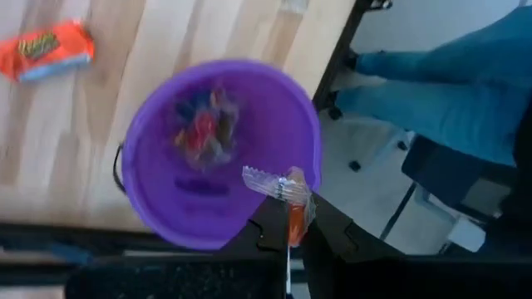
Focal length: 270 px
How far from the camera would you say the purple cup @ (217, 149) is?
A: 31 mm
B: 68 mm
C: 319 mm
D: 147 mm
=> C
Which of these two is further from the camera: the spot at pixel (348, 179), the spot at pixel (185, 139)?
A: the spot at pixel (185, 139)
B: the spot at pixel (348, 179)
=> B
Camera distance of the spot at pixel (174, 225)?
A: 112 mm
B: 479 mm
C: 232 mm
=> C
Could you estimate how far the spot at pixel (116, 57) is from the camera?
A: 1062 mm
B: 538 mm
C: 273 mm
=> C
Estimate the camera's range to the spot at pixel (147, 115).
A: 179 mm
B: 122 mm
=> A
Which sits closer to the camera, the spot at pixel (450, 101) or the spot at pixel (33, 225), in this frame?
A: the spot at pixel (450, 101)
B: the spot at pixel (33, 225)
=> B
